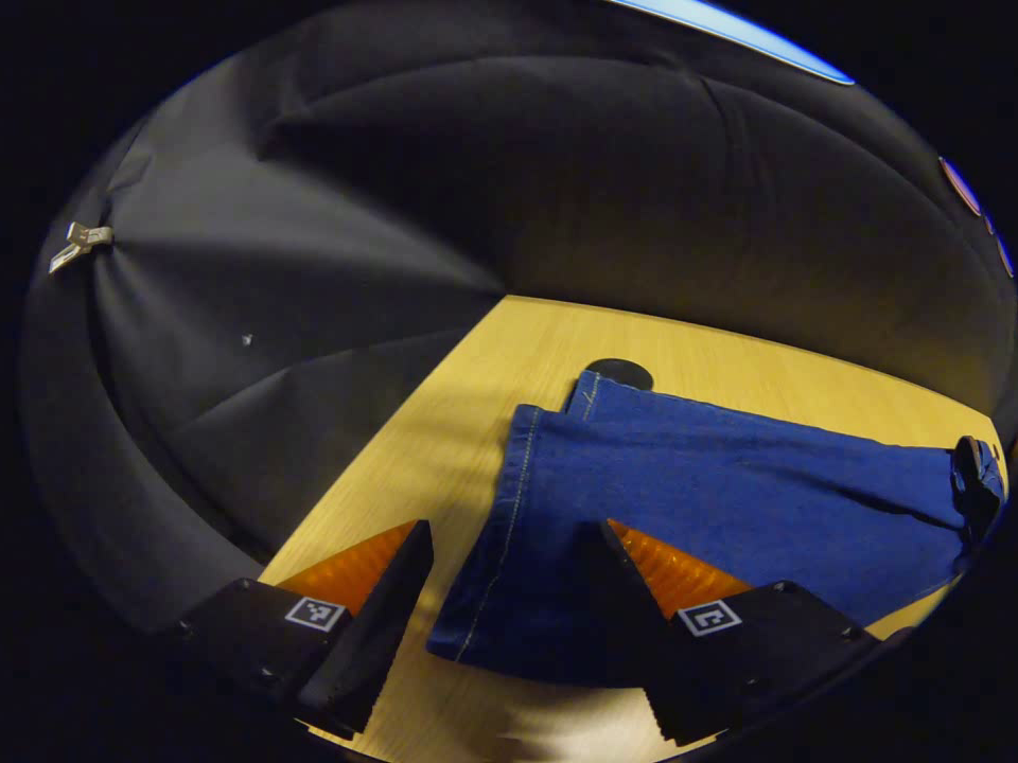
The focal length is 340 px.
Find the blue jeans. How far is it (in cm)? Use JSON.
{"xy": [746, 469], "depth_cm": 18.4}
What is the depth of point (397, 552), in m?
0.111
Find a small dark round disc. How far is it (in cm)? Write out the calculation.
Location: (618, 369)
Opposite edges: (592, 361), (652, 381)
Size in pixels = √((652 − 592)² + (381 − 361)²) = 63 px
Physical size ≈ 5.5 cm
Distance from the camera = focal length × physical size / size in pixels = 340 × 5.5 / 63 = 29.7 cm
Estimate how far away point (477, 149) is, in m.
0.217
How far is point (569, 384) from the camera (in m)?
0.270
